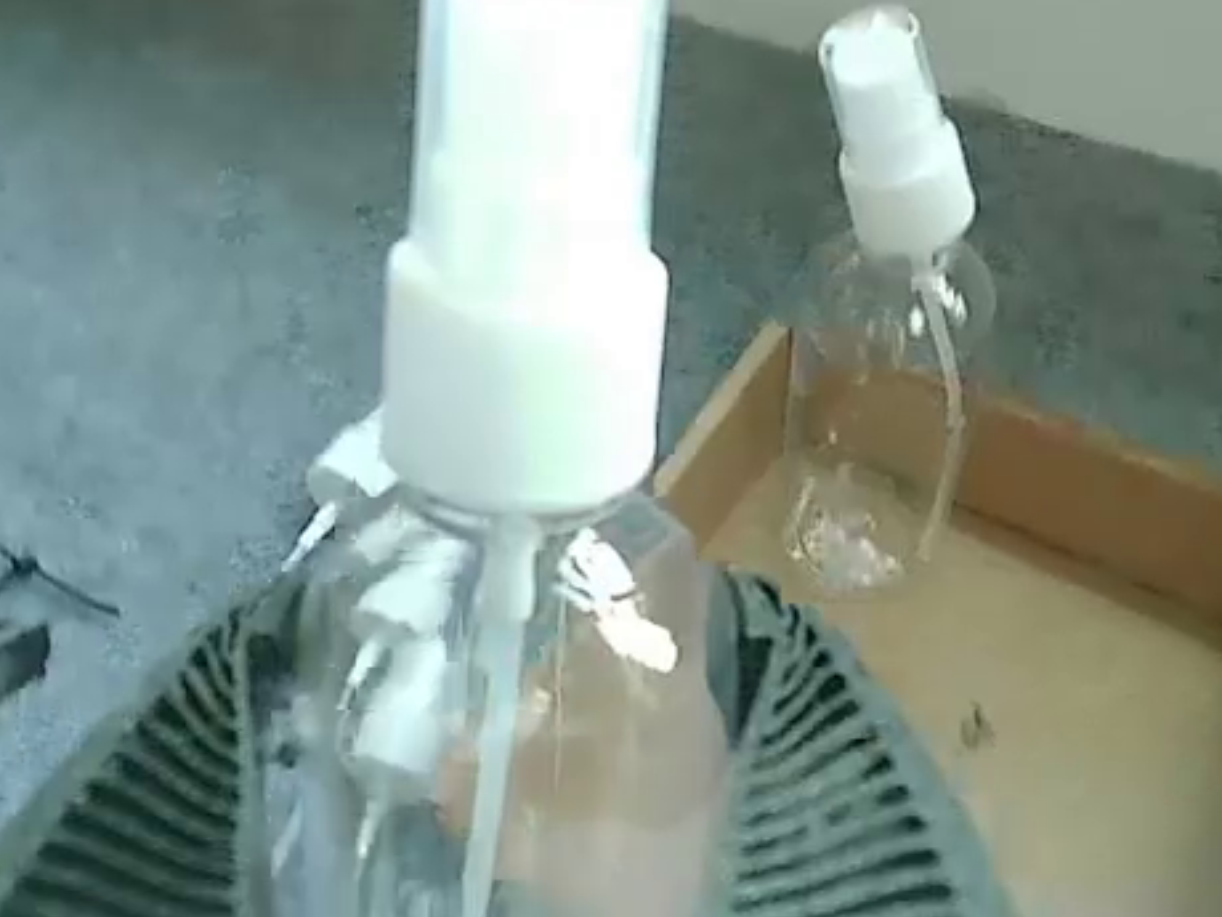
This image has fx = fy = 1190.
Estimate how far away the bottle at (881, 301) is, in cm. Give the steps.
Physical span ~ 3.7 cm
Opposite edges: (807, 295), (992, 312)
Span in the image = sqrt((992 - 807)**2 + (312 - 295)**2) = 186 px
Distance = focal length * physical span / span in the image = 1190 * 3.7 / 186 = 23.7 cm
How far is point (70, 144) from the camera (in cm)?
44.6
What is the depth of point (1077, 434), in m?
0.277
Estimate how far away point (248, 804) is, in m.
0.088
